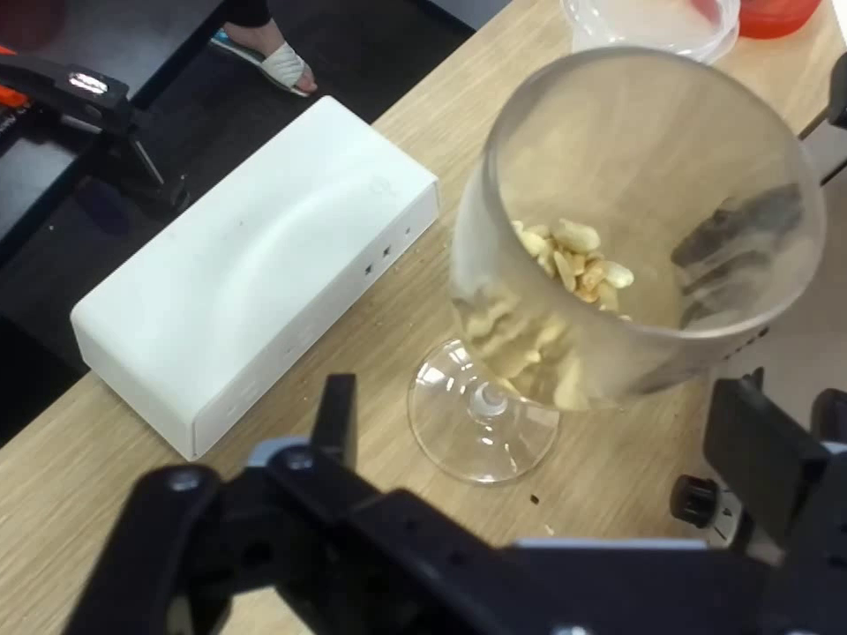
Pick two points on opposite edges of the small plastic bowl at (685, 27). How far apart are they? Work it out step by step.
Physical span ≈ 10.3 cm
Opposite edges: (573, 31), (738, 31)
Apparent span = 738 − 573 = 165 px
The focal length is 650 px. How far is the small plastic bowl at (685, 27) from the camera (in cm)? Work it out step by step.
Depth = focal length × physical span ÷ apparent span = 650 × 10.3 ÷ 165 = 40.6 cm
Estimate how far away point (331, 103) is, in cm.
32.7
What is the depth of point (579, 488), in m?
0.328
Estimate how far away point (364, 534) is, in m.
0.089
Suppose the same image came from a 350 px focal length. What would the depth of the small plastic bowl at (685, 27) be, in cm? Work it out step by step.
Depth = focal length × physical span ÷ apparent span = 350 × 10.3 ÷ 165 = 21.8 cm
